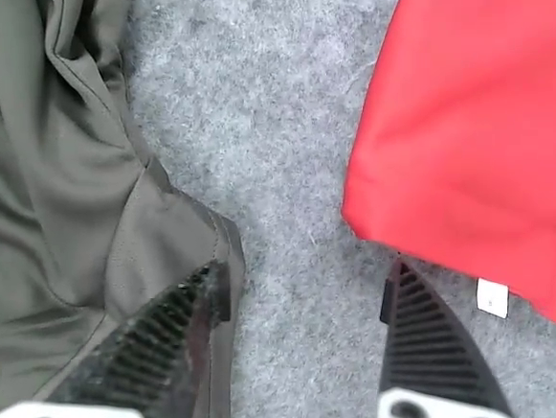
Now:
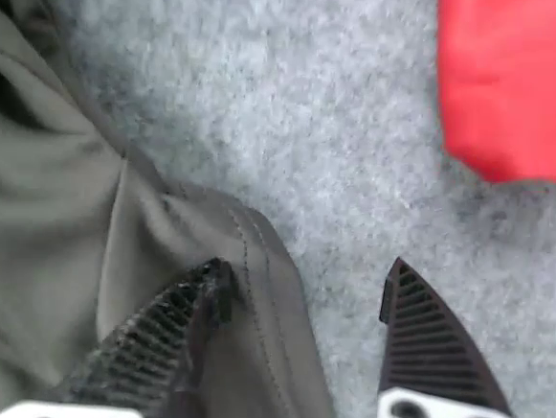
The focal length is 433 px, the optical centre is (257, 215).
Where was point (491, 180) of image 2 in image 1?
[357, 236]
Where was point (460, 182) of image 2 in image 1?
[349, 235]
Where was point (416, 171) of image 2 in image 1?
[324, 221]
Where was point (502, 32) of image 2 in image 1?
[385, 155]
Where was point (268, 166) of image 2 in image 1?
[233, 193]
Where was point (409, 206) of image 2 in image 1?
[314, 241]
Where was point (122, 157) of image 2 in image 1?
[145, 167]
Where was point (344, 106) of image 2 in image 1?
[289, 169]
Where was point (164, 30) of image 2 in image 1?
[190, 91]
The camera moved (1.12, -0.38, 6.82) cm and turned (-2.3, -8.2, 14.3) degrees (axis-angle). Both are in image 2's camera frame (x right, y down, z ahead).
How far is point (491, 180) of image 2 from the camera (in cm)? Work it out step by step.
Same point in image 1: (357, 236)
Lens distortion: small
Corrected for the turn = (357, 236) rotated by (2.3, 8.2, -14.3) degrees = (424, 185)
Disparity in x = 424 - 491 = -67 px
Pixels from centre = 424 - 257 = 167 px
Depth = (focal length * move right - pixels from centre * move ahead) / disparity = (433 * 1.12 - 167 * 6.82) / (-67) = (484.96 - 1138.94) / (-67) = -653.98 / (-67) = 9.8 cm
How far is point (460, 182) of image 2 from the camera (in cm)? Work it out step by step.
Same point in image 1: (349, 235)
Lens distortion: small
Corrected for the turn = (349, 235) rotated by (2.3, 8.2, -14.3) degrees = (416, 186)
Disparity in x = 416 - 460 = -44 px
Pixels from centre = 416 - 257 = 159 px
Depth = (focal length * move right - pixels from centre * move ahead) / disparity = (433 * 1.12 - 159 * 6.82) / (-44) = (484.96 - 1084.38) / (-44) = -599.42 / (-44) = 13.6 cm
